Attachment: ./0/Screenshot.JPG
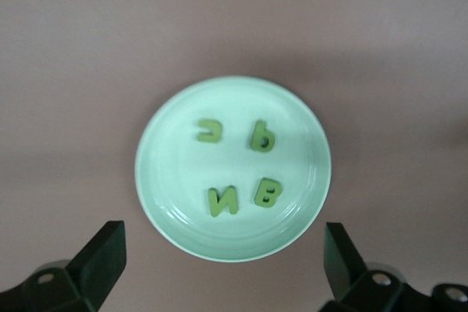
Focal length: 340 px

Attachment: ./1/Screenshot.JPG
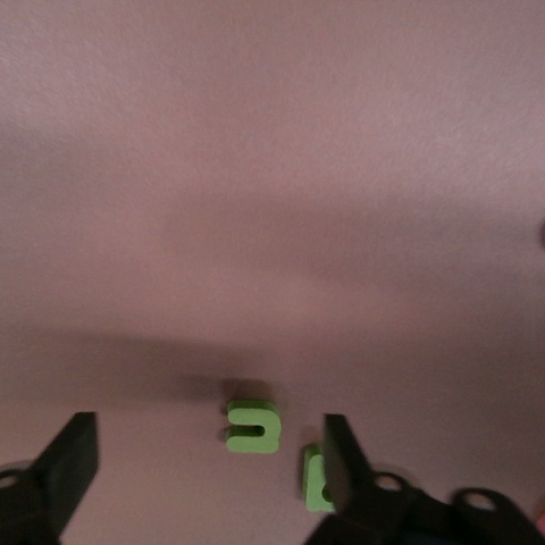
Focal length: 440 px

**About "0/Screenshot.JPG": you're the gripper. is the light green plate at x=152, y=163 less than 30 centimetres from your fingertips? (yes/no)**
Yes

